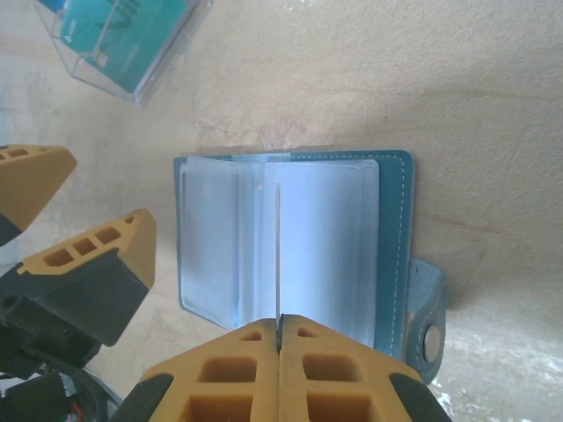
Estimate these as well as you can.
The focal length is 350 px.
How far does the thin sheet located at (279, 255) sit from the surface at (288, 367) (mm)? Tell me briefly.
Somewhere around 105 mm.

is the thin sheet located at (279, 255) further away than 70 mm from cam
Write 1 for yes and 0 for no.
1

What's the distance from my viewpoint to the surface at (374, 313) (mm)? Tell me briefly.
Estimated at 137 mm.

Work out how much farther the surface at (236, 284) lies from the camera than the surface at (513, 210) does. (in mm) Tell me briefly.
Looks like 85 mm.

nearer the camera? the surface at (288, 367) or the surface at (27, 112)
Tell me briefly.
The surface at (288, 367).

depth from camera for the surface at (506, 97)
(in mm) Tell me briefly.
109 mm from the camera.

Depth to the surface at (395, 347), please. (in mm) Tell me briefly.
Estimated at 130 mm.

